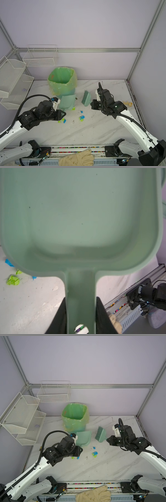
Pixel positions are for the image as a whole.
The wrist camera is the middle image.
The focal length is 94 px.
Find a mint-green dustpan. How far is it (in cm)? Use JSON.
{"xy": [81, 218], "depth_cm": 10.2}
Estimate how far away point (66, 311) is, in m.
0.07
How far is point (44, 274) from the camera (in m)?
0.08
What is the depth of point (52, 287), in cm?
27.3
